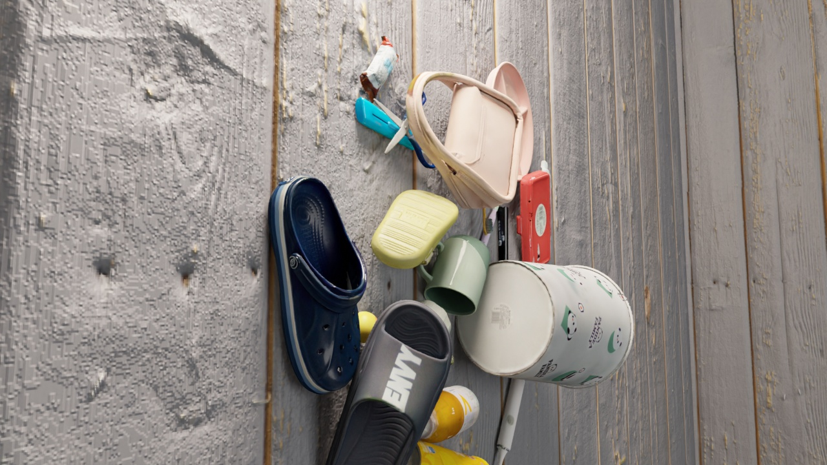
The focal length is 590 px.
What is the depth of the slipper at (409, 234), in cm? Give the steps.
Edge pixels: (436, 194), (388, 266)
True size across the view ≈ 12.2 cm
Apparent size = √((436 − 388)² + (266 − 194)²) = 87 px
Depth = focal length × true size ÷ apparent size = 590 × 12.2 ÷ 87 = 82.7 cm
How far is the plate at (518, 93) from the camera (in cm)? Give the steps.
Edge pixels: (495, 67), (529, 168)
True size across the view ≈ 20.8 cm
Apparent size = √((529 − 495)² + (168 − 67)²) = 107 px
Depth = focal length × true size ÷ apparent size = 590 × 20.8 ÷ 107 = 114.7 cm
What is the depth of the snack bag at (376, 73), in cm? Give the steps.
Edge pixels: (385, 36), (372, 102)
True size across the view ≈ 9.4 cm
Apparent size = √((385 − 372)² + (102 − 36)²) = 67 px
Depth = focal length × true size ÷ apparent size = 590 × 9.4 ÷ 67 = 82.8 cm
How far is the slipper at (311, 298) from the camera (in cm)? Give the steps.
Edge pixels: (307, 176), (338, 390)
True size across the view ≈ 24.9 cm
Apparent size = √((338 − 307)² + (390 − 176)²) = 216 px
Depth = focal length × true size ÷ apparent size = 590 × 24.9 ÷ 216 = 68.0 cm
